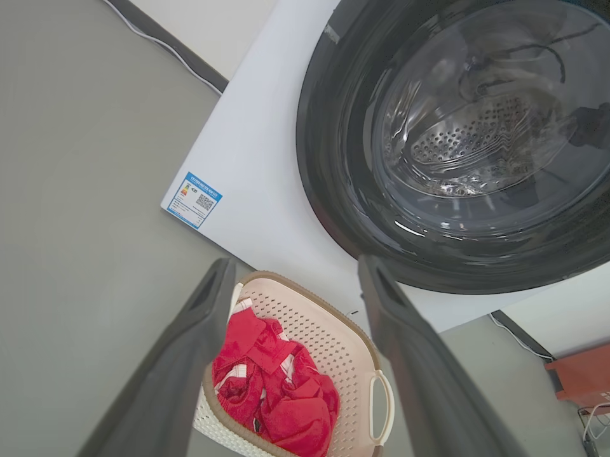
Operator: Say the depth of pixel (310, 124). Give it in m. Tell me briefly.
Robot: Looks like 0.390 m.
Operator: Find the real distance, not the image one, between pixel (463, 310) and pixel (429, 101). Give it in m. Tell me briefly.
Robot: approx 0.388 m
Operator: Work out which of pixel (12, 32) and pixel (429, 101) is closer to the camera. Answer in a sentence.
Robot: It looks like pixel (429, 101) is nearer.
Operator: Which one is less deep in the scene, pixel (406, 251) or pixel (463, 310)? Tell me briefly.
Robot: Looks like pixel (406, 251).
